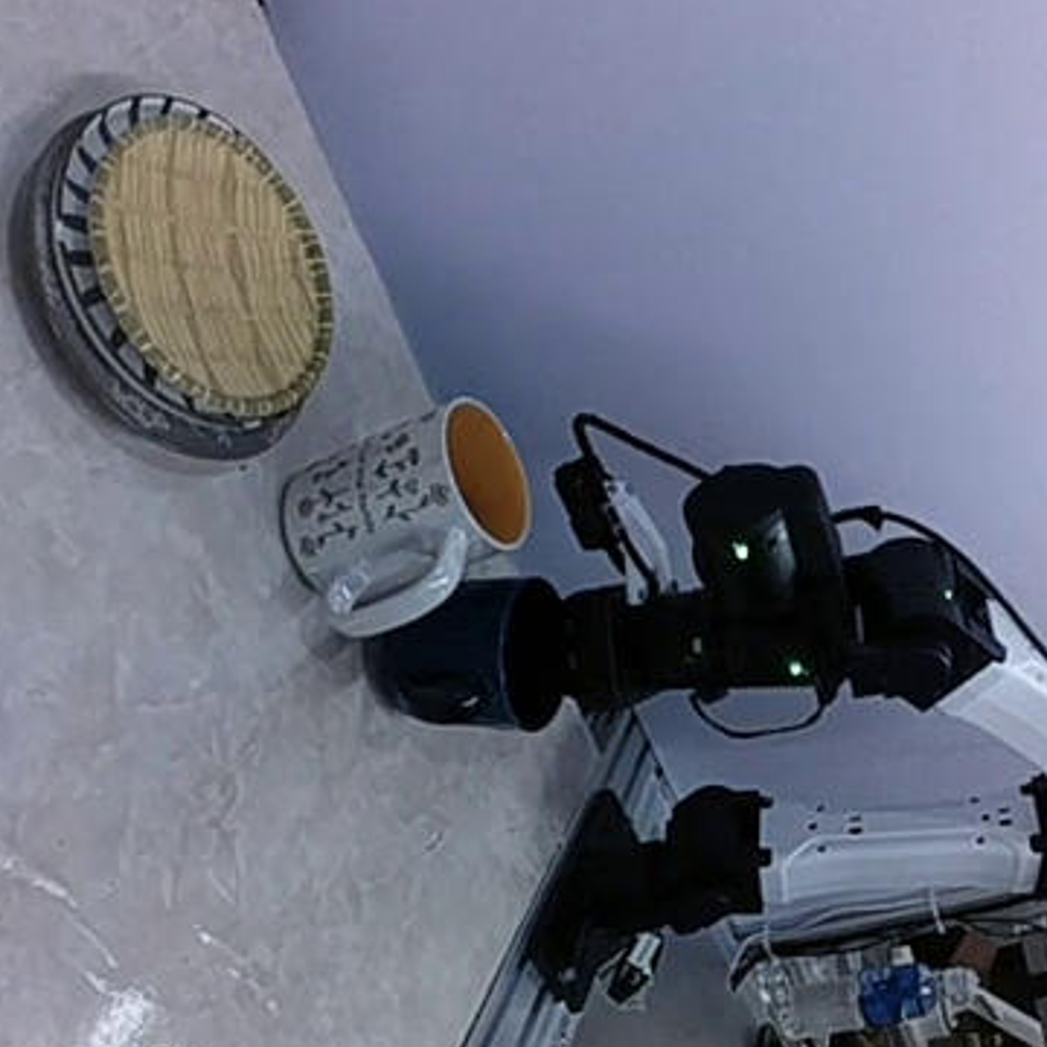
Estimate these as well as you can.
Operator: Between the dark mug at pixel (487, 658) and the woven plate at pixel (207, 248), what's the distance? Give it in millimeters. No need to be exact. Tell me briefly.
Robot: Best guess: 276 millimetres.
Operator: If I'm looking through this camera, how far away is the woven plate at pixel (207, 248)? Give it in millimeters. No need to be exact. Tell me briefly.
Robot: Looks like 508 millimetres.
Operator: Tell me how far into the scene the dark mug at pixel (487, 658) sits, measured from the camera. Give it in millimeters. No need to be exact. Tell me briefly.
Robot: Maybe 557 millimetres.
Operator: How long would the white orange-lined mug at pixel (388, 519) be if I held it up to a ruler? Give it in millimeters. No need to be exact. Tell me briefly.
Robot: around 140 millimetres
